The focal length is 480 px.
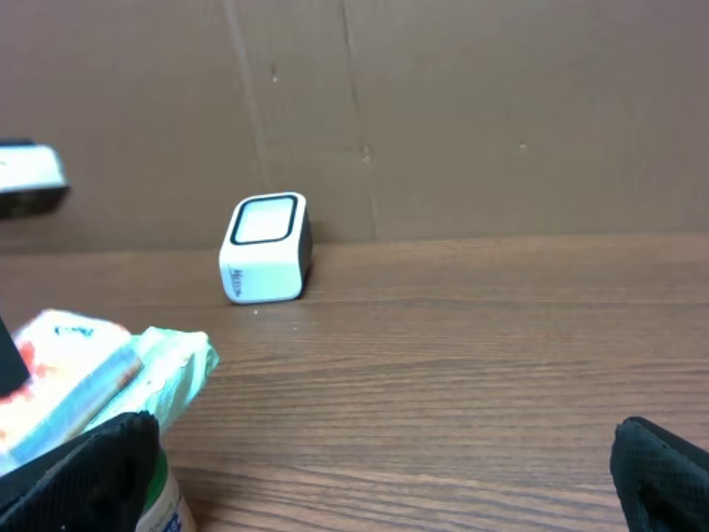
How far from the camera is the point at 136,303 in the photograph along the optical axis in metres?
0.594

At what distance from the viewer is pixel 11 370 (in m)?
0.231

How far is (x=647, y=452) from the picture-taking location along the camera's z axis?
0.259ft

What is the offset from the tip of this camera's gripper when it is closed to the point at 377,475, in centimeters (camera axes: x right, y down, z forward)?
(0.9, 10.1, 21.6)

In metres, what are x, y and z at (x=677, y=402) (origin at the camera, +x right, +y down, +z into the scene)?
(0.226, 0.096, 0.319)

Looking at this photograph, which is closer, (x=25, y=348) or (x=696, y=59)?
(x=25, y=348)

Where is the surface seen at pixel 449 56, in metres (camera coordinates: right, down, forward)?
(0.108, -0.235, 0.530)

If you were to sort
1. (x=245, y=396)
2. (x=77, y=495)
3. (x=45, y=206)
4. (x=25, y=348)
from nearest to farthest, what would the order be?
1. (x=77, y=495)
2. (x=25, y=348)
3. (x=45, y=206)
4. (x=245, y=396)

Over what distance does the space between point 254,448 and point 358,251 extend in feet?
1.088

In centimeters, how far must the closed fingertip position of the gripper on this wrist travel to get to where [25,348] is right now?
23.0

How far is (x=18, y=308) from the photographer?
63.9cm

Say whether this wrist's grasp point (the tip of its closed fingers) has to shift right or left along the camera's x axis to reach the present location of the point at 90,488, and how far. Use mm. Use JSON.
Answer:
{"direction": "left", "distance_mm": 48}

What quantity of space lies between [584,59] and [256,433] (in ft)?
1.605

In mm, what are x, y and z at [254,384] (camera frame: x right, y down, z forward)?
(-84, 102, 416)

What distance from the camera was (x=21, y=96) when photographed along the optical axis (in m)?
0.711

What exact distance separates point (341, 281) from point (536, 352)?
0.245 metres

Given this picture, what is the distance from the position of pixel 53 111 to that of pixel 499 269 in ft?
2.159

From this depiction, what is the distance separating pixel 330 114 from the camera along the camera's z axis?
23.54 inches

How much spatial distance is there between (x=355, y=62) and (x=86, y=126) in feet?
1.344

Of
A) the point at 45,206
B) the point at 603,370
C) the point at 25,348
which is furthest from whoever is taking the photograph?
the point at 603,370

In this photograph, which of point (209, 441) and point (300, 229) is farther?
point (300, 229)

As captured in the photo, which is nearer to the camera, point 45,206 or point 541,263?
point 45,206

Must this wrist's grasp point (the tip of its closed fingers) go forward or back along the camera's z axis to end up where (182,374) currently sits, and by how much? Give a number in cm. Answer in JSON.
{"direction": "forward", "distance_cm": 16.4}

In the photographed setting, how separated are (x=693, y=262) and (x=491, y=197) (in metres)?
0.232

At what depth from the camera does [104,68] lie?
2.144 ft

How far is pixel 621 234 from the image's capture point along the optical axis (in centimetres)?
56.4

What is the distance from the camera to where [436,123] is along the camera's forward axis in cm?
56.7
